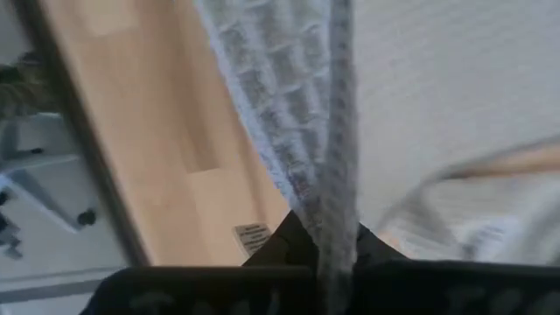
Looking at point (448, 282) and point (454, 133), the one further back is point (454, 133).
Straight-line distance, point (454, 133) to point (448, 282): 7 inches.
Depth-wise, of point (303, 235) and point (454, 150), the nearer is point (303, 235).
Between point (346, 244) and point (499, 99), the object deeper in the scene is point (499, 99).
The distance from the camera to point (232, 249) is 9 inches.
